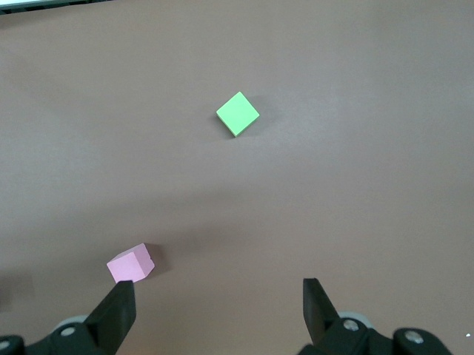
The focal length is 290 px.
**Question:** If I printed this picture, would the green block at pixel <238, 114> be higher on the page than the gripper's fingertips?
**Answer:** yes

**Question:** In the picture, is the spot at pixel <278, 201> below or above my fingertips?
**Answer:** above

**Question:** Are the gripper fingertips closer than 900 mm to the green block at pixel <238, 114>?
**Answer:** yes

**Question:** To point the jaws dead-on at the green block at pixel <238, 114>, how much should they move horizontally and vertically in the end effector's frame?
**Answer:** 13 mm right / 138 mm up

